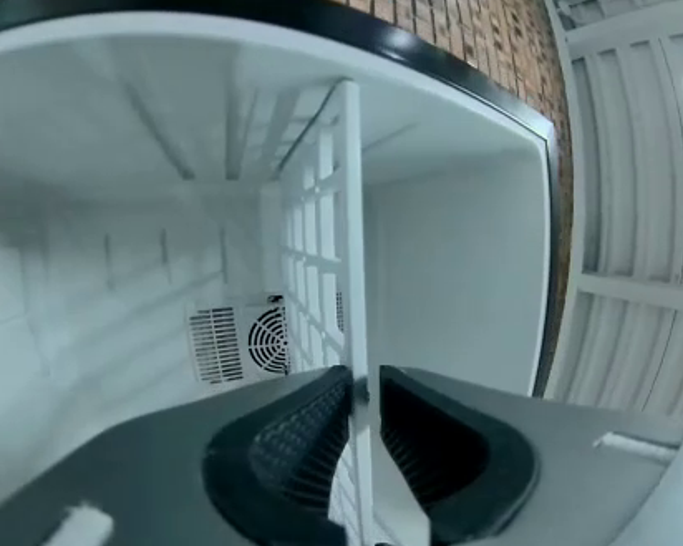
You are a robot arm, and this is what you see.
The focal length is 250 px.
<question>Find a fan vent and give the pixel.</question>
<answer>(246, 339)</answer>
